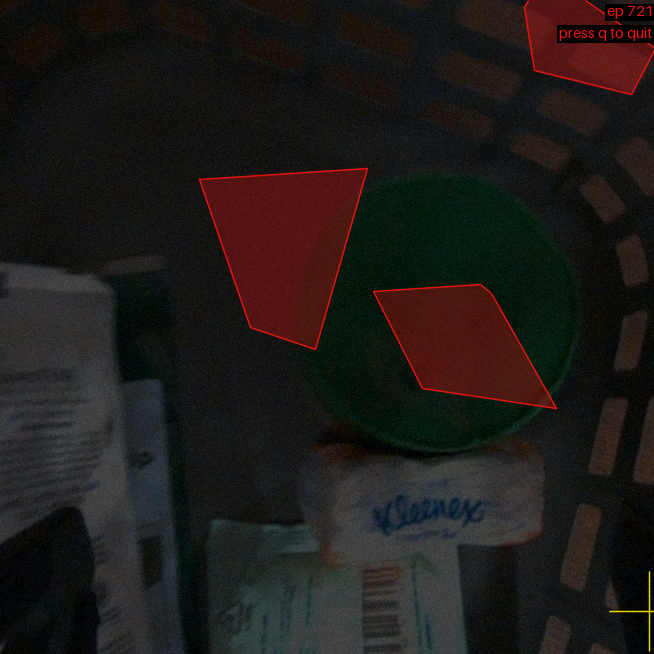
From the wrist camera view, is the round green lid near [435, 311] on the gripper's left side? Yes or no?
No.
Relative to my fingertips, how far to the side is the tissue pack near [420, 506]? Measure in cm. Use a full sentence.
Measured left/right from the fingertips, the tissue pack near [420, 506] sits 1.6 centimeters right.
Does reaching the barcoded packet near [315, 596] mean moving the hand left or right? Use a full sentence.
The barcoded packet near [315, 596] lies to the gripper's left.
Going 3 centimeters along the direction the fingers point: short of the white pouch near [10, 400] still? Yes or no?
Yes.
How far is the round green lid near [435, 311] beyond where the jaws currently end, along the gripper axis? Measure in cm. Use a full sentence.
Along where the gripper points, the separation between its tips and the round green lid near [435, 311] is 5.1 centimeters.
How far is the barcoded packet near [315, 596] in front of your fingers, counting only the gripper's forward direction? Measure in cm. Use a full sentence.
Projected onto the approach axis, the distance from the fingertips to the barcoded packet near [315, 596] comes to 5.5 centimeters.
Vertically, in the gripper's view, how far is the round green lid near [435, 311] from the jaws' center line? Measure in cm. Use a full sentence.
In the gripper's frame, the round green lid near [435, 311] sits relative to its pointing line, up or down, at 1.7 centimeters up.
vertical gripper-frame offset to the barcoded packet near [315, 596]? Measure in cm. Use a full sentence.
The vertical component of the barcoded packet near [315, 596]'s offset from the gripper axis, in the wrist image, is 8.1 centimeters down.
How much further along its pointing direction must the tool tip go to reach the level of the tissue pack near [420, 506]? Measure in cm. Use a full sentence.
The forward distance from the fingertips along the tool axis to the tissue pack near [420, 506] is 3.0 centimeters.
